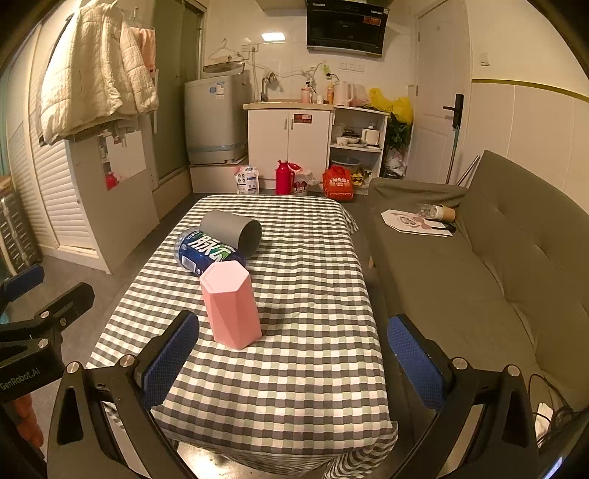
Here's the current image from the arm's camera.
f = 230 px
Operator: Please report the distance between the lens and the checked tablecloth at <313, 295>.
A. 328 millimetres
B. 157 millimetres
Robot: A.
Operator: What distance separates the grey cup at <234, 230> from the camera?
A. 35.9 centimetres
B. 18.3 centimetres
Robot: A.
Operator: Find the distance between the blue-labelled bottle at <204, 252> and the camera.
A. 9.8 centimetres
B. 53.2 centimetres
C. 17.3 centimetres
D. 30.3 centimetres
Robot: D.
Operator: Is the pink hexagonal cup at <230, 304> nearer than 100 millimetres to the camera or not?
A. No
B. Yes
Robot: A.
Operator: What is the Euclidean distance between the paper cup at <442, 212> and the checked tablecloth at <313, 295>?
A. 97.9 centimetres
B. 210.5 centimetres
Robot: A.
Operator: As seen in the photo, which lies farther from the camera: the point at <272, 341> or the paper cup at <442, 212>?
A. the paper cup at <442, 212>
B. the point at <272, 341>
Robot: A.
